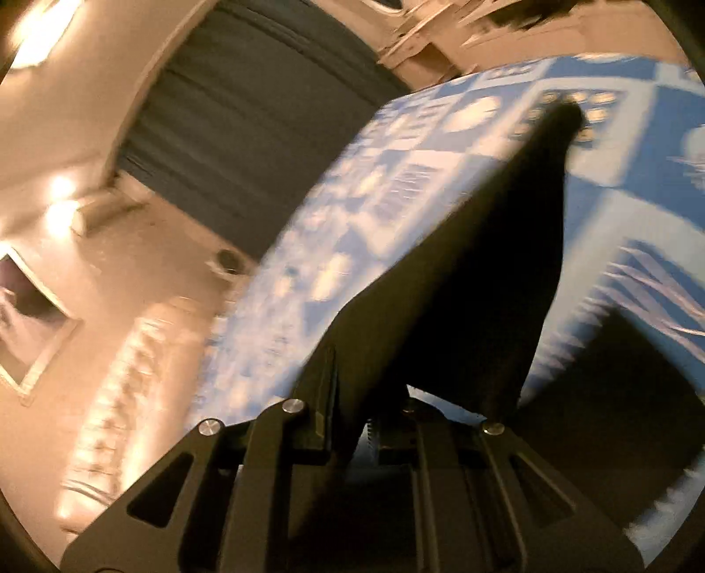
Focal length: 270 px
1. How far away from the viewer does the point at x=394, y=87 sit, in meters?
2.285
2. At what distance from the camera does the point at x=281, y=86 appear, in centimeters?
216.7
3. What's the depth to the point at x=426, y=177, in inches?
17.0
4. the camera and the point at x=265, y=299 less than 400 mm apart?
no
